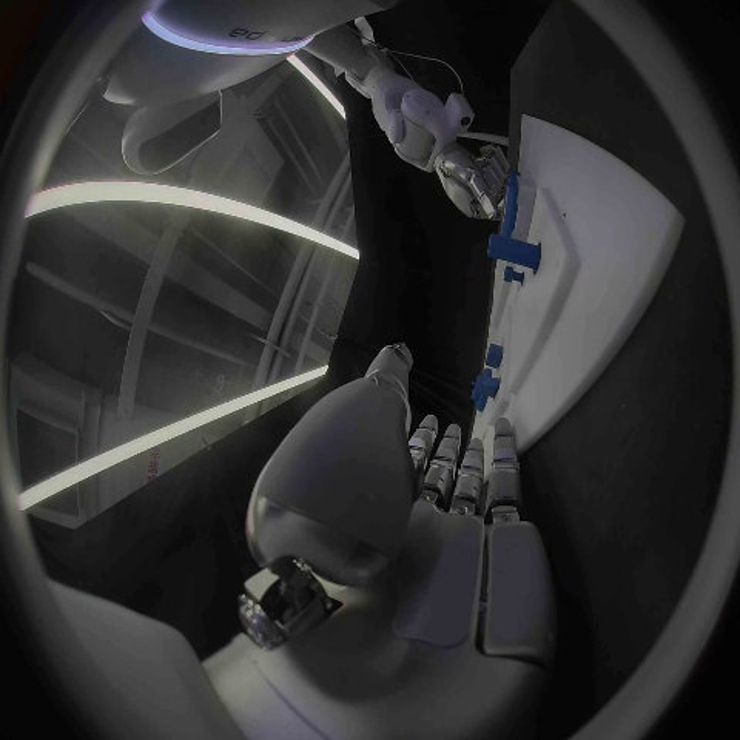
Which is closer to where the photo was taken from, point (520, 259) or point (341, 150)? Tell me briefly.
Point (520, 259) is nearer the lens.

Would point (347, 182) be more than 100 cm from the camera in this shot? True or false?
true

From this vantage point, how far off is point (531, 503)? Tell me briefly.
Roughly 8 cm.

